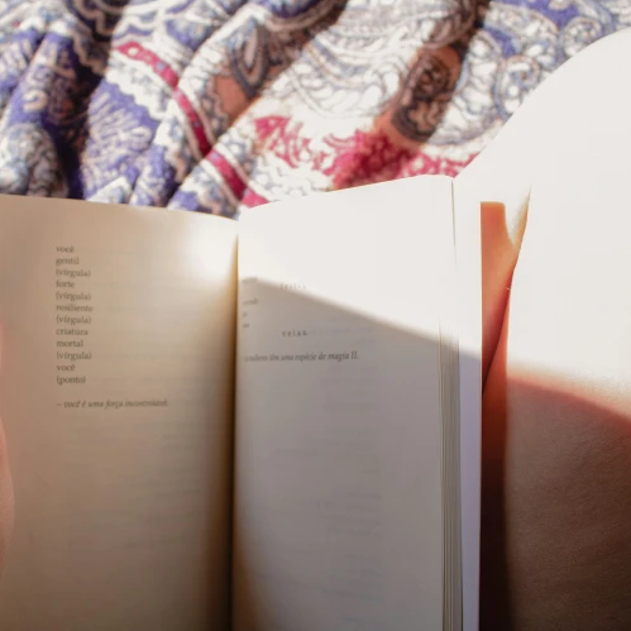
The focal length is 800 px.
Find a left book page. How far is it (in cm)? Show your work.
Location: (111, 407)
Endpoints: (89, 202), (130, 627)
Size in the image = √((130 − 89)² + (627 − 202)²) = 427 px
True size ≈ 19.7 cm
Depth = focal length × true size / size in the image = 800 × 19.7 / 427 = 36.9 cm
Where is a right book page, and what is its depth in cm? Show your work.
Location: (347, 412)
Endpoints: (335, 625), (358, 189)
Size in the image = √((358 − 335)² + (625 − 189)²) = 437 px
True size ≈ 19.3 cm
Depth = focal length × true size / size in the image = 800 × 19.3 / 437 = 35.3 cm
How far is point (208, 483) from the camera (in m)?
0.385
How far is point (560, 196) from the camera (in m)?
0.334
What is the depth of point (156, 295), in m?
0.378
